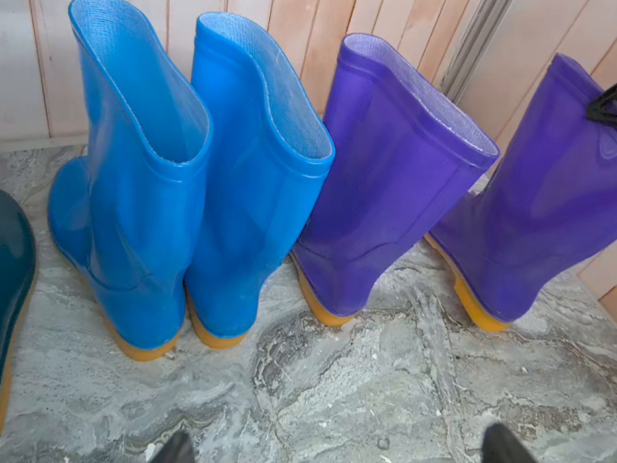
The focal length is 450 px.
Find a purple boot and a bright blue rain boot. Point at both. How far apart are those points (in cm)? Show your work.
Purple boot: pixel (581, 177), depth ≈ 43.7 cm
Bright blue rain boot: pixel (272, 144), depth ≈ 28.6 cm
Difference across the image ≈ 27.7 cm
Depth difference = 43.7 − 28.6 = 15.1 cm
Distance = √(difference across the image² + depth difference²) = √(27.7² + 15.1²) = 31.5 cm
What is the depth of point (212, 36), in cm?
33.3
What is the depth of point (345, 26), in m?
0.71
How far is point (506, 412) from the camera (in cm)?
51.0
